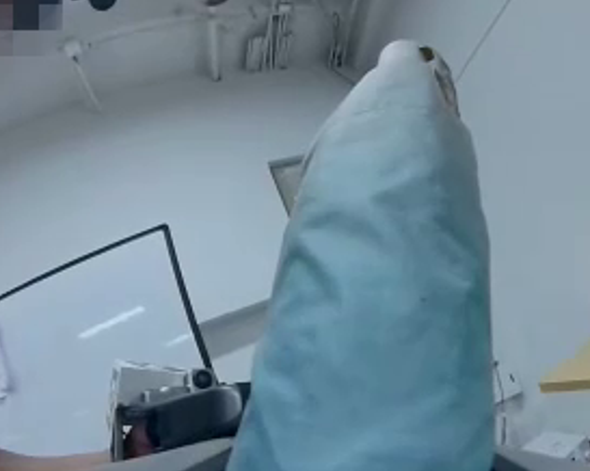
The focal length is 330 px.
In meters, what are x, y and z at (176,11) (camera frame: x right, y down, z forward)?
(-0.701, -1.251, 1.708)

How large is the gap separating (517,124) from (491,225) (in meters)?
0.544

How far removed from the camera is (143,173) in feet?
5.819

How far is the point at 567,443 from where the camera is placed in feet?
3.043

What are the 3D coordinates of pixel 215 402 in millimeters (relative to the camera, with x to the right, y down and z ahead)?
(-50, 96, 179)

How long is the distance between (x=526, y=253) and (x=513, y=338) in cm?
53.4

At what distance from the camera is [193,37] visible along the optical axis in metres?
1.894

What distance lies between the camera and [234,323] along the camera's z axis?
1.585 meters

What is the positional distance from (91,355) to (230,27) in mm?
1872

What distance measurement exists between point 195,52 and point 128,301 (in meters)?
1.646

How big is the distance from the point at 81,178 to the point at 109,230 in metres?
0.388

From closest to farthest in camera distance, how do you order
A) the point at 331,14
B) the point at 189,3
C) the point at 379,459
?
the point at 379,459
the point at 189,3
the point at 331,14

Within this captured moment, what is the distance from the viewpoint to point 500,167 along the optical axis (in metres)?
1.399

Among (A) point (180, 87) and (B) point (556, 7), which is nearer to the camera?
(B) point (556, 7)

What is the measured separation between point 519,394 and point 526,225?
101.0cm

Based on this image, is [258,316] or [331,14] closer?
[258,316]

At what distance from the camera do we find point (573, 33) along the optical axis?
888 mm

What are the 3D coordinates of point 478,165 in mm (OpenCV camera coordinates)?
(932, -393, 1521)

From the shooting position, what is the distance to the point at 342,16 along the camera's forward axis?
6.503ft

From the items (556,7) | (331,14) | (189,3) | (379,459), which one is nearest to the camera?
(379,459)

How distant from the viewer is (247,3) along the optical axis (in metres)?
1.797

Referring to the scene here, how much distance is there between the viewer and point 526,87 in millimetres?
1160

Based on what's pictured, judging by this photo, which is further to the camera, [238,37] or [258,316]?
[238,37]
